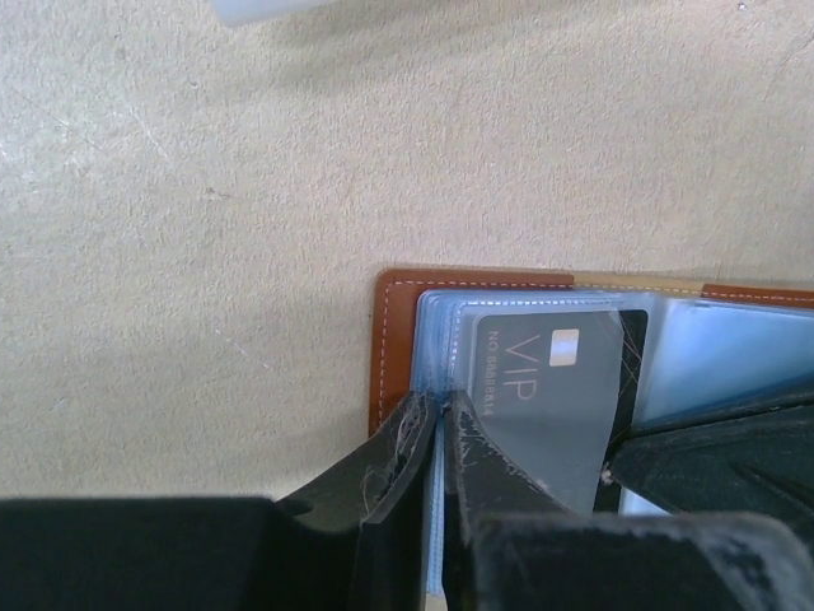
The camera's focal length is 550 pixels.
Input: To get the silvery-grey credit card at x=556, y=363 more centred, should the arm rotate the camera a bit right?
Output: yes
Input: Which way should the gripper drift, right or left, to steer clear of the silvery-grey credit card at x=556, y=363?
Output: left
